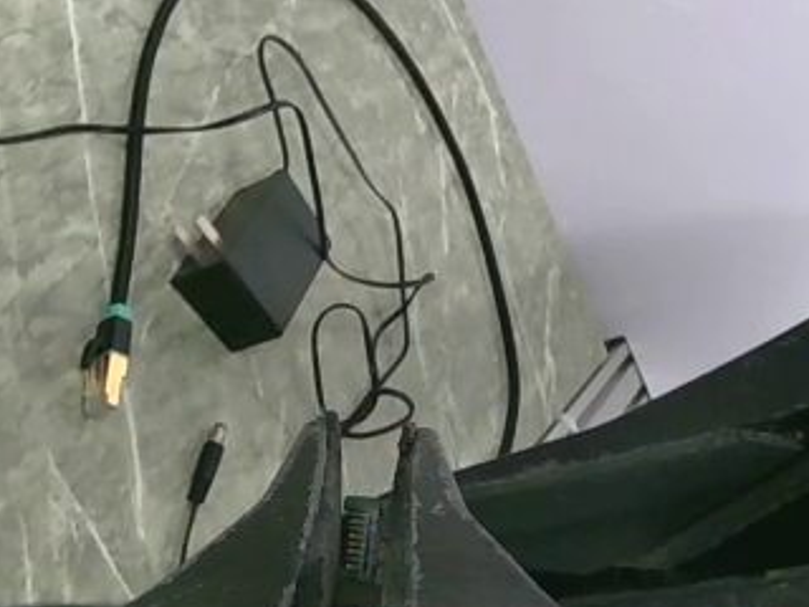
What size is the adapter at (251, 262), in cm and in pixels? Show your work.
Actual size ≈ 6.0 cm
Edge pixels: (220, 211), (288, 323)
Size in pixels = √((288 − 220)² + (323 − 211)²) = 131 px
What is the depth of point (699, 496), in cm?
17.0
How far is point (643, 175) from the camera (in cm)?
78.7
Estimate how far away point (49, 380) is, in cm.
35.0
